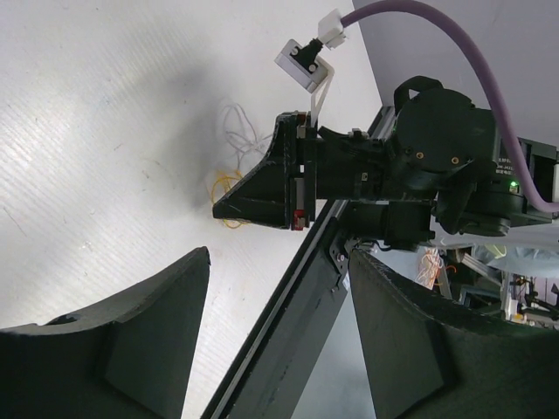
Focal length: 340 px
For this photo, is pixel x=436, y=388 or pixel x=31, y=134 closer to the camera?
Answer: Pixel x=436, y=388
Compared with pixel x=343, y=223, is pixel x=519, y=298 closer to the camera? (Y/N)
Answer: N
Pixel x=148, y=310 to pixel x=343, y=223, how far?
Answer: 20.7 in
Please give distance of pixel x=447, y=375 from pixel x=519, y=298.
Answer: 134.8 in
